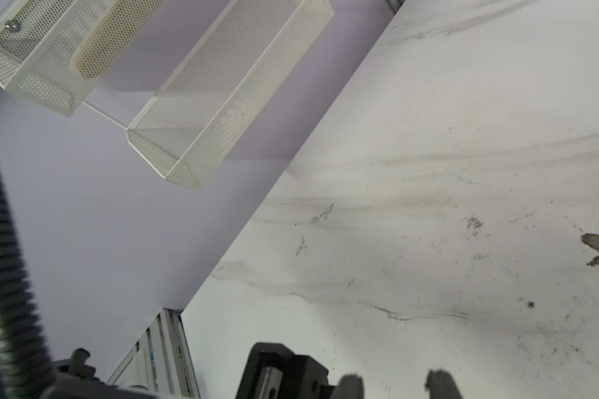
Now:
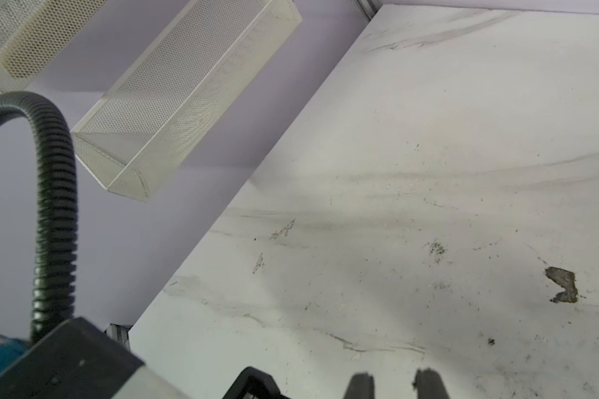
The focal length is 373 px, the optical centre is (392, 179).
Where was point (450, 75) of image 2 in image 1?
[479, 60]
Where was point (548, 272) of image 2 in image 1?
[584, 238]
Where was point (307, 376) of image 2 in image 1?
[354, 345]
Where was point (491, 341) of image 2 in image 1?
[531, 304]
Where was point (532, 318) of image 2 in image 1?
[570, 281]
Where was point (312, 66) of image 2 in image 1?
[341, 59]
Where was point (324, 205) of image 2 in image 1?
[361, 189]
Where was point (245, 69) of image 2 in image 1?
[284, 64]
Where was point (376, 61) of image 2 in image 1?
[404, 51]
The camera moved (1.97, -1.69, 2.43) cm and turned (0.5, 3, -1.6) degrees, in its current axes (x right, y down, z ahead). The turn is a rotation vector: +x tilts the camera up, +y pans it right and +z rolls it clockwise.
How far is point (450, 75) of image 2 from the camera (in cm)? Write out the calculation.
Same point in image 1: (479, 60)
Lens distortion: small, but non-square pixels can throw off triangulation
Depth: about 50.4 cm
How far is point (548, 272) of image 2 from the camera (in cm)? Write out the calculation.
Same point in image 1: (584, 238)
Lens distortion: small, but non-square pixels can throw off triangulation
Depth: about 31.3 cm
